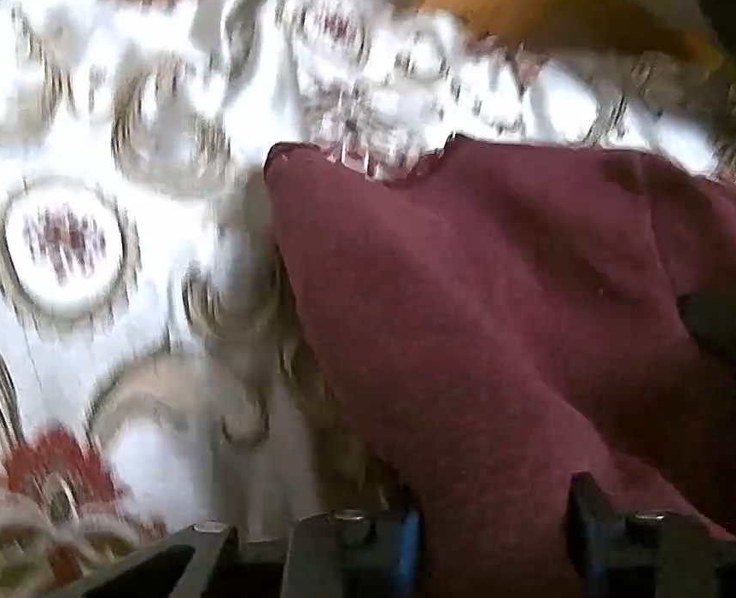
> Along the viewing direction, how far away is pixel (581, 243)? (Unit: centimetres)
20.6 centimetres.
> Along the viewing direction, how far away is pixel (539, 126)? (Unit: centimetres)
44.5 centimetres.
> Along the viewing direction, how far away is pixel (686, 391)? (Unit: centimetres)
18.2 centimetres.
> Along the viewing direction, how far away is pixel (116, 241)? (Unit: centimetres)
24.0 centimetres.
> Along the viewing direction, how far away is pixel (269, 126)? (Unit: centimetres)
30.7 centimetres.
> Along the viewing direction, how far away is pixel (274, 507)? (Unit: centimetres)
21.2 centimetres.
